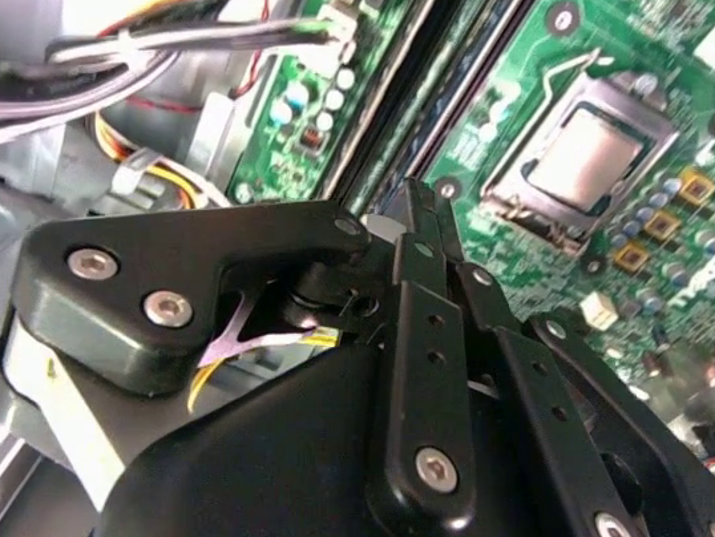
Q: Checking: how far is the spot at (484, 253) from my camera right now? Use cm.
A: About 23.0cm from the camera.
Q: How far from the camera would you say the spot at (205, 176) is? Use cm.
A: Looks like 22.6cm.
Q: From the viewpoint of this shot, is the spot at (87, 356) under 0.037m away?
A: No.
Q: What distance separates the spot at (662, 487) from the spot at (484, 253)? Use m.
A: About 0.147m.
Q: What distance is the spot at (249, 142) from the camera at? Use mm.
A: I'd say 212mm.
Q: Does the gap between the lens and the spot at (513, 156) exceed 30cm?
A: No.
